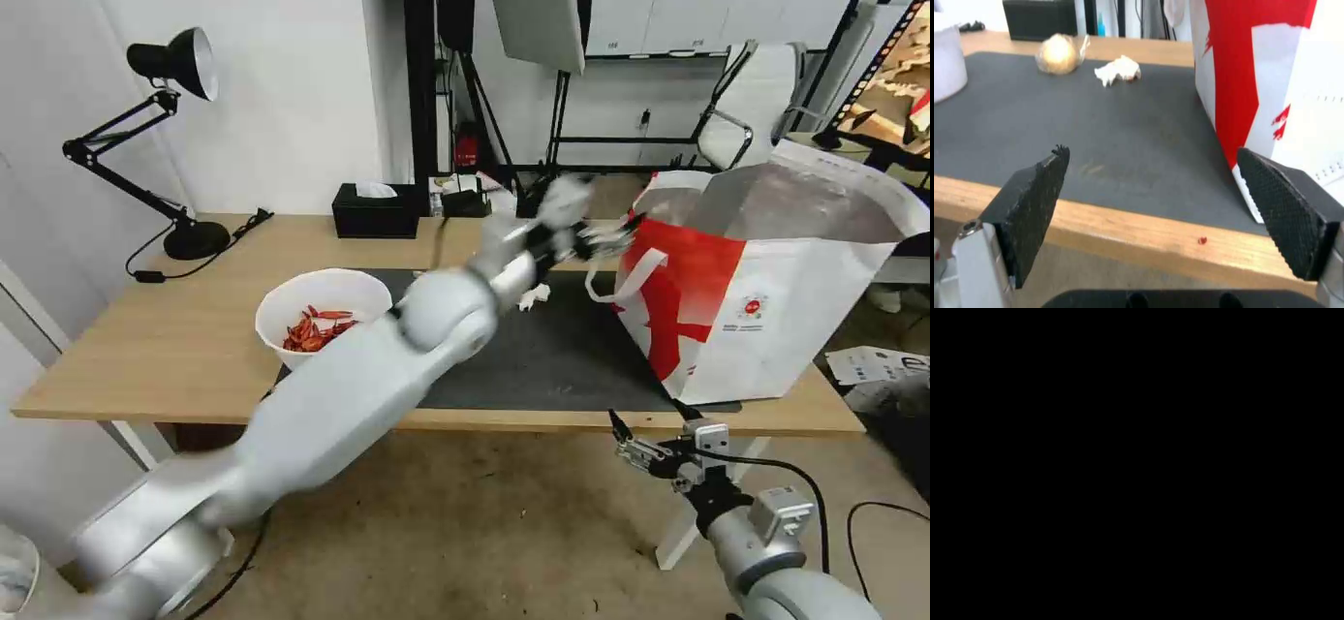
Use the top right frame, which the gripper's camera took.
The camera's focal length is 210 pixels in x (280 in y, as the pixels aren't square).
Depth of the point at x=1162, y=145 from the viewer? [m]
~0.298m
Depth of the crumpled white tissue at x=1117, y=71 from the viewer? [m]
~0.463m
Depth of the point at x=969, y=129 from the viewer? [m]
~0.332m
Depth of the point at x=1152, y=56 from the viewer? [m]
~0.622m
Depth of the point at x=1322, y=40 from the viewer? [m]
~0.148m
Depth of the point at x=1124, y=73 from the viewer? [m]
~0.463m
